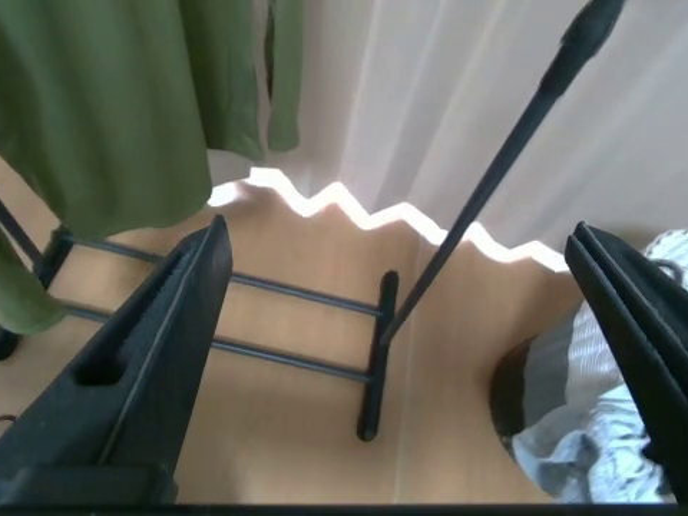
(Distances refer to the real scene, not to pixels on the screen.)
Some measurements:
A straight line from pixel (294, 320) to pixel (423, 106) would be 520 millimetres long.
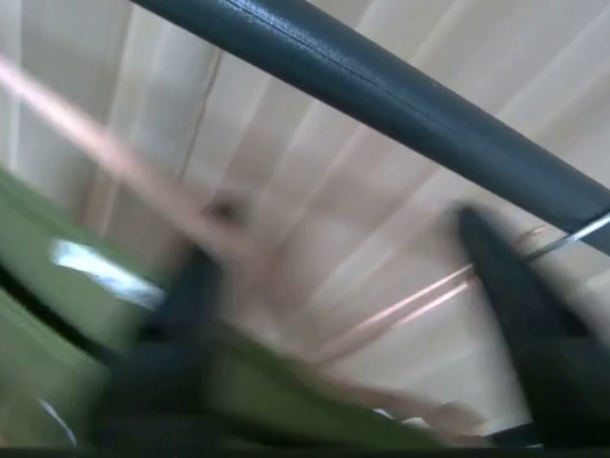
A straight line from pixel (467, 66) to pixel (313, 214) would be 347 millimetres long.
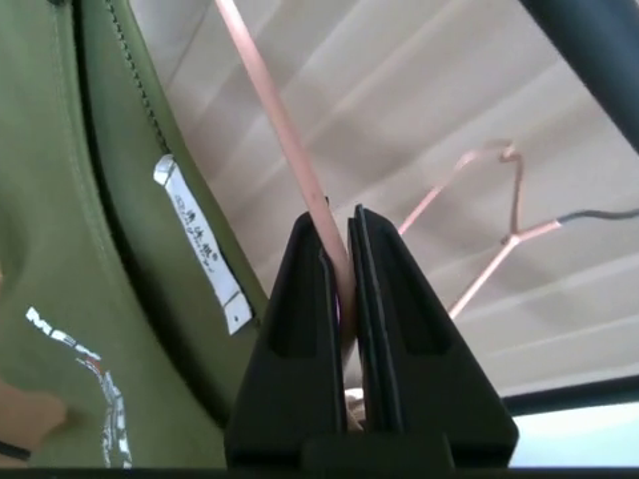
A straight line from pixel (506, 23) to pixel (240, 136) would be 405 millimetres long.
